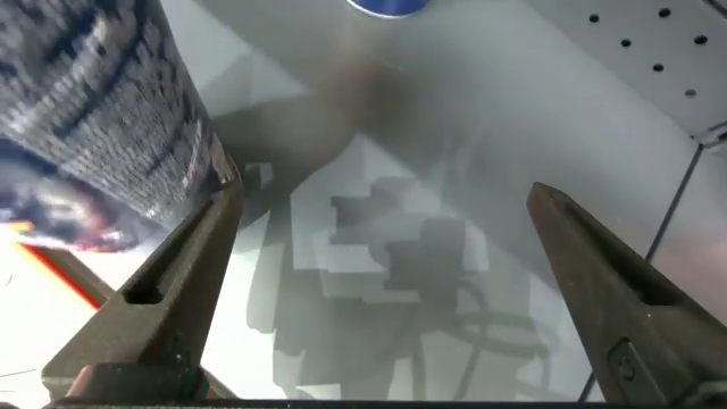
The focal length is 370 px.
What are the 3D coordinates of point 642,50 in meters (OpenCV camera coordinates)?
(0.185, -0.101, 0.242)

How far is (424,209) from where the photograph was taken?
9.09 inches

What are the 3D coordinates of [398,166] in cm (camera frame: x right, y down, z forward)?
(2.3, -2.4, 23.5)

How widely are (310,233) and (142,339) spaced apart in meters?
0.148

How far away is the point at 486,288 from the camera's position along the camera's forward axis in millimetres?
224

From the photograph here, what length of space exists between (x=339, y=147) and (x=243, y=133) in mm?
57

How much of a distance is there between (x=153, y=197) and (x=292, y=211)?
0.328ft

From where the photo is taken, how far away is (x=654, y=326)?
7.0 cm

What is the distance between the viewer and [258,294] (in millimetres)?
200

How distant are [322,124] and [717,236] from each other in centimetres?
27.7

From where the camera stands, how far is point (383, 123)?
0.784 ft

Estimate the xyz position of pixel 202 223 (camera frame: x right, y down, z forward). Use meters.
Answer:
(-0.042, 0.005, 0.098)

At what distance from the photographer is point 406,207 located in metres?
0.229

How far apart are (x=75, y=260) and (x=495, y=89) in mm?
268

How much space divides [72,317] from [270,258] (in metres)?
0.096

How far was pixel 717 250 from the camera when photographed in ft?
0.821

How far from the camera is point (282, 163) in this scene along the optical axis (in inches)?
8.69

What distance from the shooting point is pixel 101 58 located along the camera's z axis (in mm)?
70
